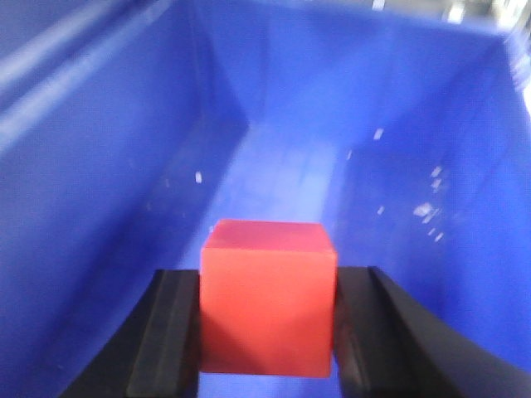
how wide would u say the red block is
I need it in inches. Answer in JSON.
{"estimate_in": 1.3}
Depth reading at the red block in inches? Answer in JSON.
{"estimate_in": 4.0}
